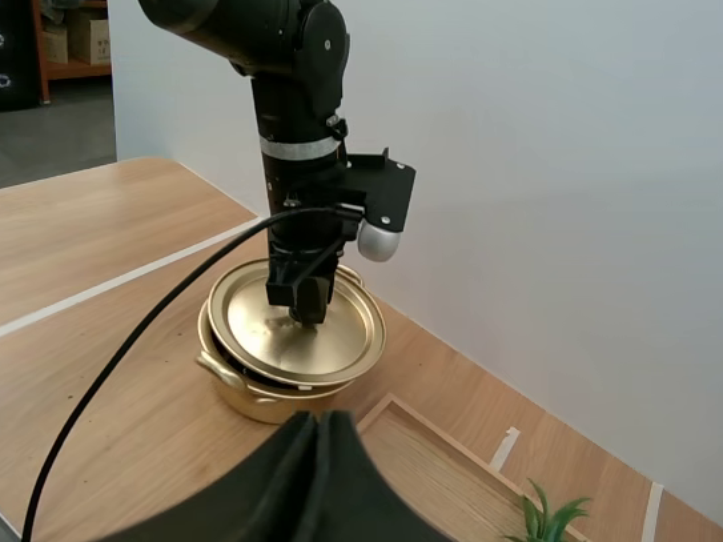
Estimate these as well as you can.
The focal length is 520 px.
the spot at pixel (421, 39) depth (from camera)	0.532 meters.
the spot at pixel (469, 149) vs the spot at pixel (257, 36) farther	The spot at pixel (469, 149).
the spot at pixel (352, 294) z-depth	0.543 meters.
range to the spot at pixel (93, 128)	2.192 meters.
